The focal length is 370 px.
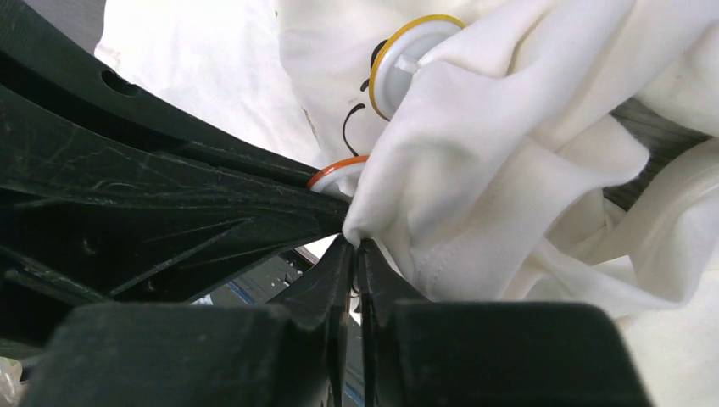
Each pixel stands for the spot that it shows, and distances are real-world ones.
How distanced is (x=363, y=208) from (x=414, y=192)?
0.018 m

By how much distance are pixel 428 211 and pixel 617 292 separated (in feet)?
0.204

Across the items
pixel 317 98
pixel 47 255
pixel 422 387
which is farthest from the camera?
pixel 317 98

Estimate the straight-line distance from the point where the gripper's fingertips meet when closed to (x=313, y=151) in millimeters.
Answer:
95

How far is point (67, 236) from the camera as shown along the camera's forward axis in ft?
0.316

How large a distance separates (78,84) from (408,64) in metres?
0.095

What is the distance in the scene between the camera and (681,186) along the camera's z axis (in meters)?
0.114

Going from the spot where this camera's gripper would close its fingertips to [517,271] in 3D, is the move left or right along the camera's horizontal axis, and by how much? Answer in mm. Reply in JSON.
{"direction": "right", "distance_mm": 48}

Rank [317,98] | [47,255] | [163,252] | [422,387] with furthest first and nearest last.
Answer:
[317,98]
[163,252]
[47,255]
[422,387]

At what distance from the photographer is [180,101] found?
0.982 feet

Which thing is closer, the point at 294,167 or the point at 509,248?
the point at 509,248

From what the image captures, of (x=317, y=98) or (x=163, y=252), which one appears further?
(x=317, y=98)

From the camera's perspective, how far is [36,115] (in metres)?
0.078

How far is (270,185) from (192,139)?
27 millimetres

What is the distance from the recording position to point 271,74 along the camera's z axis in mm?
233

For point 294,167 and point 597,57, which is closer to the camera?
point 597,57

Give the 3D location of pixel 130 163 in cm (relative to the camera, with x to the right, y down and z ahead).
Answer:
(-5.8, -1.0, 9.1)

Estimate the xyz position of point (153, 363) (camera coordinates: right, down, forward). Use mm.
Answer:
(-18, 14, 31)

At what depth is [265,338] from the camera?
33mm

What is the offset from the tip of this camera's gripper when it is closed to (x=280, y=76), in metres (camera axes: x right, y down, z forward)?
(-0.048, -0.097, 0.079)

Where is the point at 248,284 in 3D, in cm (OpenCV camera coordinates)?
(-9.4, 6.6, 30.1)

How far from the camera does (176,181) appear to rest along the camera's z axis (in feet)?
0.320

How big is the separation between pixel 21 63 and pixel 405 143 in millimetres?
91

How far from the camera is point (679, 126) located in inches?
4.94

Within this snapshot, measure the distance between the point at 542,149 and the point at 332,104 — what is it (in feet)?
0.346

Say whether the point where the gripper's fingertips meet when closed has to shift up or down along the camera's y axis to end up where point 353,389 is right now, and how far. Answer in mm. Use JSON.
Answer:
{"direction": "down", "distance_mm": 112}

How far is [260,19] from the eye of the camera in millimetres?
228
